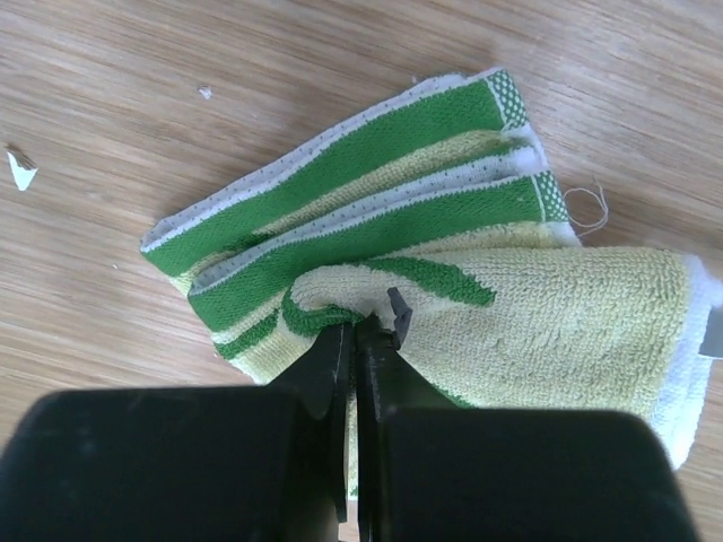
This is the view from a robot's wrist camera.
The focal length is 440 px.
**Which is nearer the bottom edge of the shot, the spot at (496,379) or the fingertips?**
The spot at (496,379).

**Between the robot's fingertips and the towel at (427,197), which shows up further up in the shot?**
The towel at (427,197).

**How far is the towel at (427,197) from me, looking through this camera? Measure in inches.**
4.7 inches.

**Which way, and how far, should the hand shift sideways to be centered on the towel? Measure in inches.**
Right 0.8 inches.

